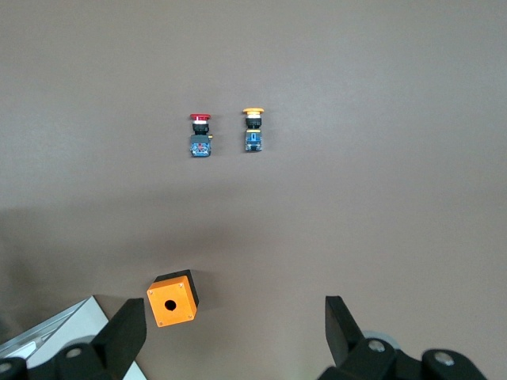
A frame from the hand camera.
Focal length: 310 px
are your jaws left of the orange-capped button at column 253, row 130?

Yes

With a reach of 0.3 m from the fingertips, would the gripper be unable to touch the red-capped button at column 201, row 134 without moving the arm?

Yes

